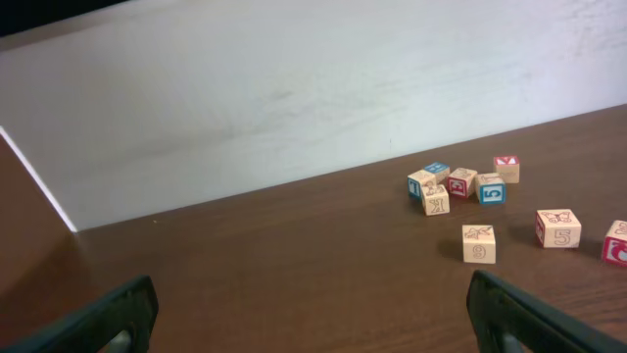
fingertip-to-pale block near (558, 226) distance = 337 mm
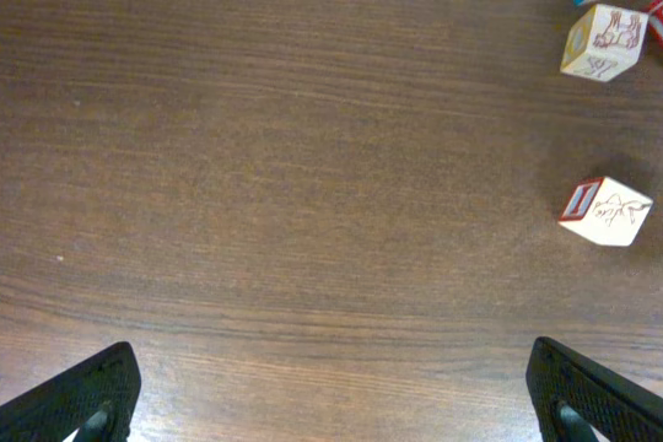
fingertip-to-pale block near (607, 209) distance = 208 mm
